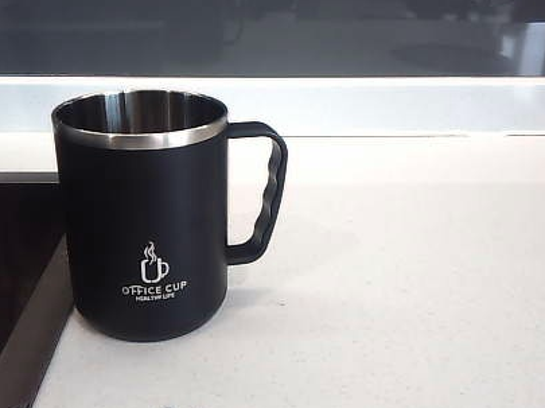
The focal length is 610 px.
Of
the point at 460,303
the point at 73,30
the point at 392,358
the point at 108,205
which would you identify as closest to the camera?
the point at 108,205

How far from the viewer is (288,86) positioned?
23.70 inches

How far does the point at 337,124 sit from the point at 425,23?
0.130 metres

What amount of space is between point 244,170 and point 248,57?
0.141 meters

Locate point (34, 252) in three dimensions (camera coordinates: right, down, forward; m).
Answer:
(-0.173, 0.035, 0.438)

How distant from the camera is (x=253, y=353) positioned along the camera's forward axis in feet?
0.992

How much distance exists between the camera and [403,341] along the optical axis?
31.6 cm

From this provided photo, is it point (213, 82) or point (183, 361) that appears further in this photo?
point (213, 82)

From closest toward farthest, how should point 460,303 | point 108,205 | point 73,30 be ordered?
point 108,205 → point 460,303 → point 73,30

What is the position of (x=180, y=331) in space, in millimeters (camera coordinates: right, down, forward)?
(-46, 65, 308)

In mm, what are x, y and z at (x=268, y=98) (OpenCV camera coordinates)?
(-4, -104, 604)

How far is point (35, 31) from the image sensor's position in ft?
1.894

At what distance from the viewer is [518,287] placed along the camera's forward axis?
367mm

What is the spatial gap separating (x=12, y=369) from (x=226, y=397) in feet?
0.333

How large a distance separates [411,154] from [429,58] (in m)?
0.117

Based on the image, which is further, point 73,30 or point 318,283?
point 73,30

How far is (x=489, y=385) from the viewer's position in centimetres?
28.8

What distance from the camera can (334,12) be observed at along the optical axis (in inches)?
23.61

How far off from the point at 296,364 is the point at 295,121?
0.357 m

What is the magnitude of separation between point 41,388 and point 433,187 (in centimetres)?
34.1

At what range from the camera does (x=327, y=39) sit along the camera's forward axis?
60.9 centimetres

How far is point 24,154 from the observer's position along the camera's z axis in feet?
1.795

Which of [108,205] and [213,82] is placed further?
[213,82]
